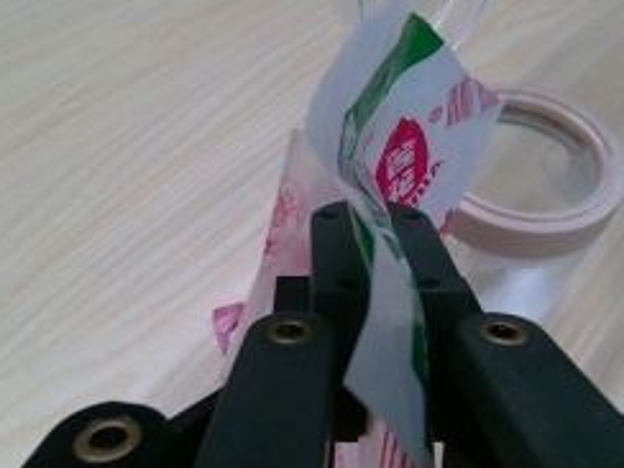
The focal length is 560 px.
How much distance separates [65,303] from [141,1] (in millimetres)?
279

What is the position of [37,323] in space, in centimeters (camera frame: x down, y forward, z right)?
(4.4, 27.2, -13.4)

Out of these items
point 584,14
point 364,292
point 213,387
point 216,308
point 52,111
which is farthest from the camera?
point 584,14

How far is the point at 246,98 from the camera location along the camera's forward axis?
37.4cm

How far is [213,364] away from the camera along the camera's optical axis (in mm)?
257

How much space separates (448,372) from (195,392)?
19.2cm

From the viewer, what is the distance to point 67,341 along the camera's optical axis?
0.266 meters

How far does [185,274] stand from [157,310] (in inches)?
0.93

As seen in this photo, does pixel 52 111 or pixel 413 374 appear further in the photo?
pixel 52 111

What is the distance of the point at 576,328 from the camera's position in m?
0.265

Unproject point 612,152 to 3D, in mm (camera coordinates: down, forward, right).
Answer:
(-31, 208, 114)

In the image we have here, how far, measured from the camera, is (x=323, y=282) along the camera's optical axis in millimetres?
87

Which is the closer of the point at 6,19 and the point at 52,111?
the point at 52,111

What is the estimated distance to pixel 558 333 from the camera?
0.263 meters

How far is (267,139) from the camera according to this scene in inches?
13.77

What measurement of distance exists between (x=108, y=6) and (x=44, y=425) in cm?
33.7

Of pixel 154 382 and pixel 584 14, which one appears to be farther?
pixel 584 14

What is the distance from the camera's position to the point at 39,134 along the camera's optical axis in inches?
14.02

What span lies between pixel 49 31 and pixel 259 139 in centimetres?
20.5

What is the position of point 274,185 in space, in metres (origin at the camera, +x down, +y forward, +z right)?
(-0.028, 0.326, -0.021)

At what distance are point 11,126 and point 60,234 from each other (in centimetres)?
10.4

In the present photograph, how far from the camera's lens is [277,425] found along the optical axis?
58 millimetres

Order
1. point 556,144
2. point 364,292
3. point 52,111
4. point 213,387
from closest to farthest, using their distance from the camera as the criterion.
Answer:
point 364,292
point 556,144
point 213,387
point 52,111
